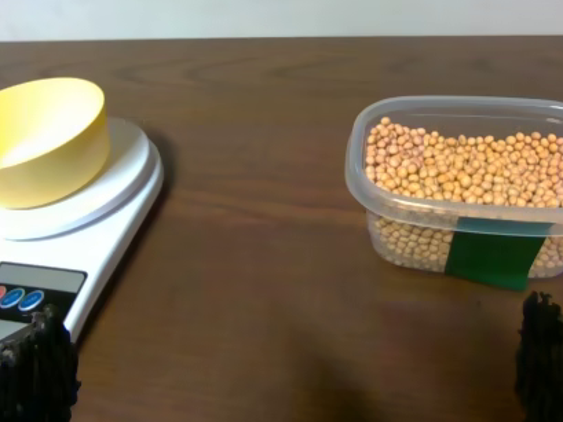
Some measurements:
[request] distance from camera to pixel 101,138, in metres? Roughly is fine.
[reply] roughly 0.32 metres
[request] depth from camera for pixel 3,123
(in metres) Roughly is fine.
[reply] roughly 0.35 metres
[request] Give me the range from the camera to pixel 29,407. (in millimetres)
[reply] roughly 83 millimetres
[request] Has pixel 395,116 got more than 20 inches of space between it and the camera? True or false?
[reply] false
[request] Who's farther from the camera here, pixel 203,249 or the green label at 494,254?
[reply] pixel 203,249
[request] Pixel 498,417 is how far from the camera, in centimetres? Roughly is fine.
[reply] roughly 22 centimetres
